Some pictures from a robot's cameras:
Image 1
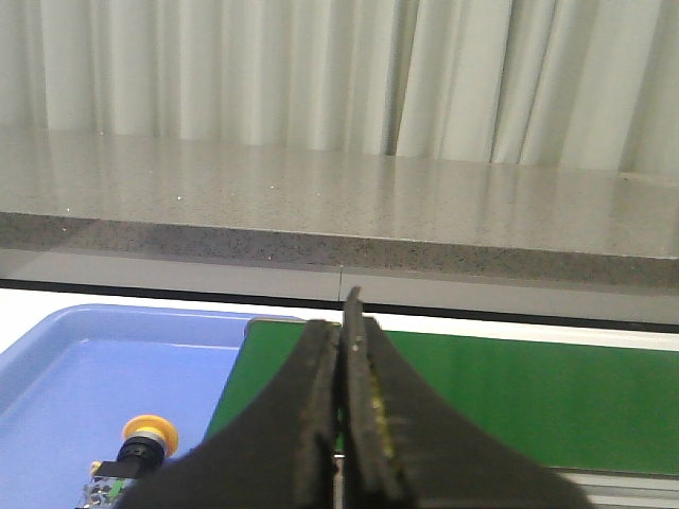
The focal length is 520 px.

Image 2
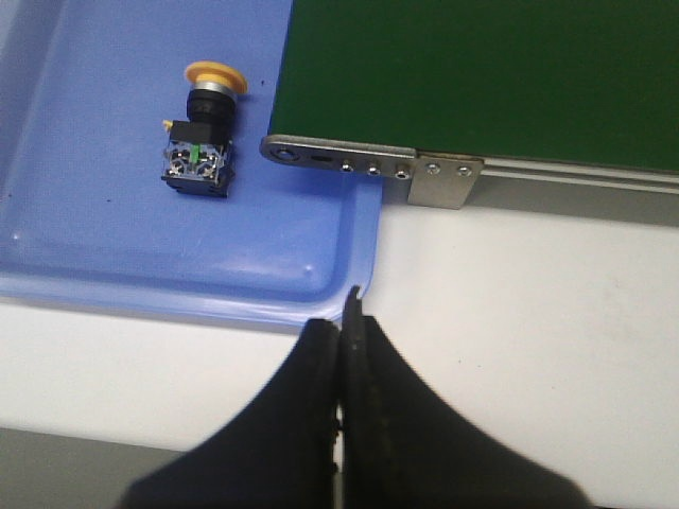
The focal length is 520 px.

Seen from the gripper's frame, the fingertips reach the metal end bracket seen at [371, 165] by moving 19mm to the right, 10mm up and 166mm forward.
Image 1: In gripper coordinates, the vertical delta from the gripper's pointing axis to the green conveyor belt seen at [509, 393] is 157mm down.
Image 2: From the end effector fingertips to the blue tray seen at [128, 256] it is 244mm.
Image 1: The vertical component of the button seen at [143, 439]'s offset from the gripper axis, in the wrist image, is 179mm down.
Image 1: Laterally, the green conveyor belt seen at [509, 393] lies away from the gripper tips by 119mm to the right.
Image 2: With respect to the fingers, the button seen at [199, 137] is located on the left.
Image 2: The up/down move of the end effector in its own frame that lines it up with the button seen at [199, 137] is 16mm up.
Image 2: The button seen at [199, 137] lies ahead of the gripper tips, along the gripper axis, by 215mm.
